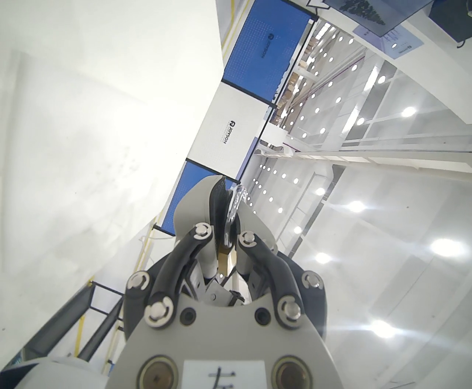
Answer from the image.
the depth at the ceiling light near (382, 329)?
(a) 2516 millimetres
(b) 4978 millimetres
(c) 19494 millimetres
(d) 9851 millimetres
b
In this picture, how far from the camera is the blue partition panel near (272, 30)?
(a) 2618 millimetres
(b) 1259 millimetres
a
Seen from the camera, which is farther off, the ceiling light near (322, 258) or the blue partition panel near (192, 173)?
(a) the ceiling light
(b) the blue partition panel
a
